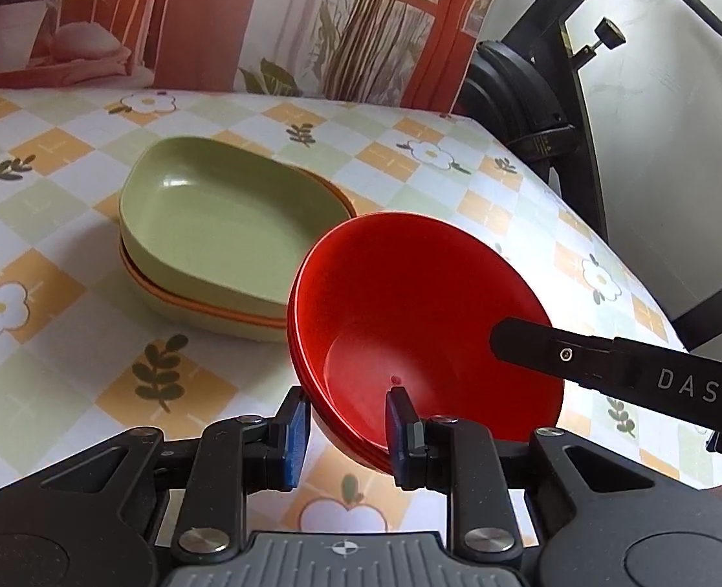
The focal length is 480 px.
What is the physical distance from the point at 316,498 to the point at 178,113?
37.9cm

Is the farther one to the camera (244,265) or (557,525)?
(244,265)

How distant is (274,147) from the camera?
43.8 cm

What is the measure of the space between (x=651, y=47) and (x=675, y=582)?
1.139 metres

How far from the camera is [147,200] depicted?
0.945 ft

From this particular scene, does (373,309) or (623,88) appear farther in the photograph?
(623,88)

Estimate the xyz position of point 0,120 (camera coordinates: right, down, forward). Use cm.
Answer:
(-33.2, -15.9, 33.4)

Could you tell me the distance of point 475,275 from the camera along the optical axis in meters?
0.211

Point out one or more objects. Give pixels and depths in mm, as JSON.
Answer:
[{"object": "green plates", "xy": [226, 228], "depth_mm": 330}, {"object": "table", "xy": [0, 260], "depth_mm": 249}]

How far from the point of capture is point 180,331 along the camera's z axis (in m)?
0.271

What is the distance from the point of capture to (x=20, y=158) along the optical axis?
313 mm

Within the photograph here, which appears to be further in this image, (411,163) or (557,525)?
(411,163)

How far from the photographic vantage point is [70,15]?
1.397 feet

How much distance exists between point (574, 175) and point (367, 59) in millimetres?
413

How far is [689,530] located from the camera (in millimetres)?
54

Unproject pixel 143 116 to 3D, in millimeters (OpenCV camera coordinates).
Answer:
(-207, -170, 408)

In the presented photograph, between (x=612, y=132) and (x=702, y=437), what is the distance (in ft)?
2.690

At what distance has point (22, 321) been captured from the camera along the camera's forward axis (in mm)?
231
